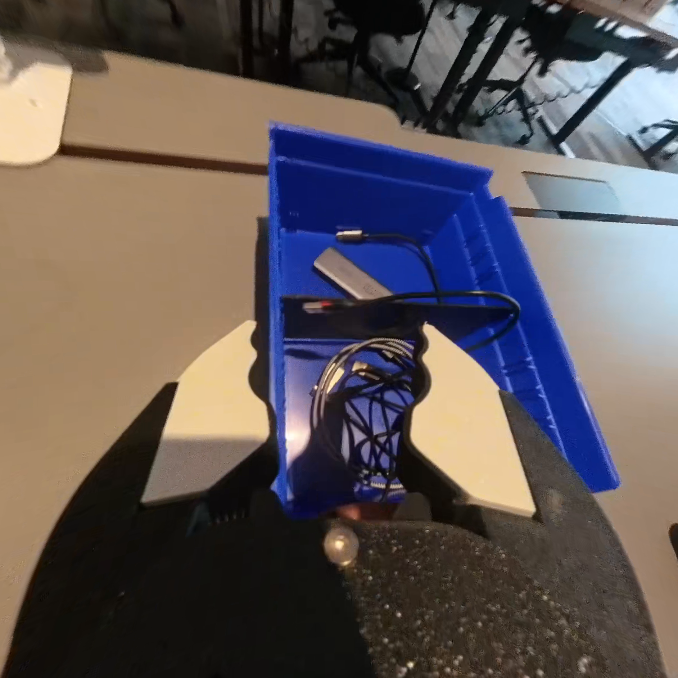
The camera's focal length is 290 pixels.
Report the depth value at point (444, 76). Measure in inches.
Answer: 91.0
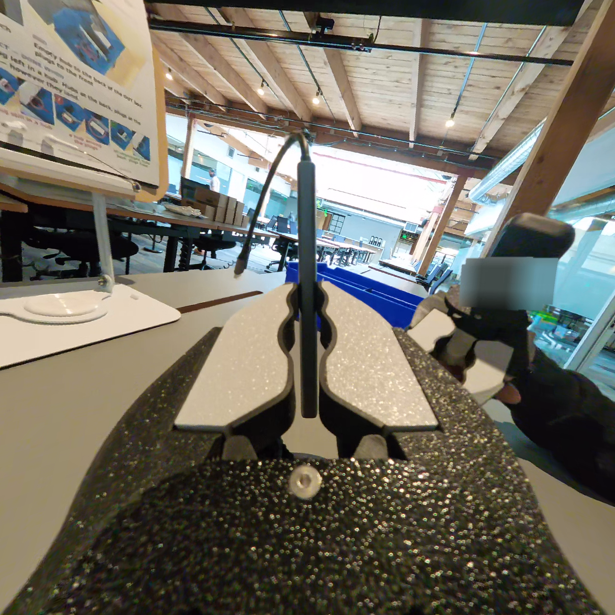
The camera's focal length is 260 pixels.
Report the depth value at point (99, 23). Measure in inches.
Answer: 12.2
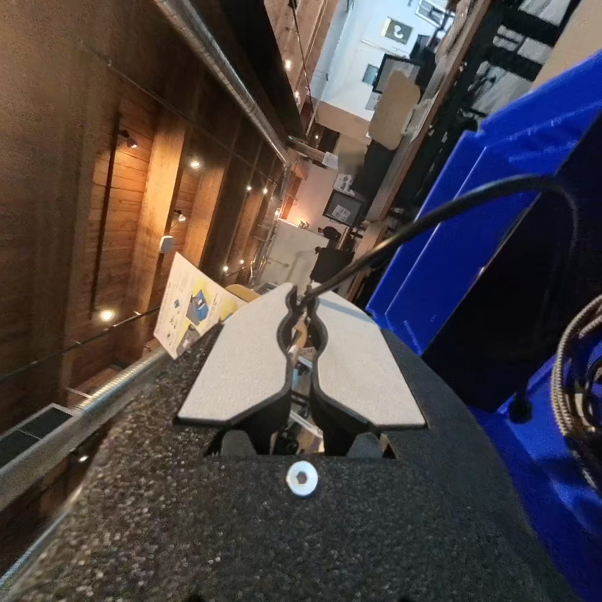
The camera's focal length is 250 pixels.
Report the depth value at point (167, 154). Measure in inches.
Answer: 123.6
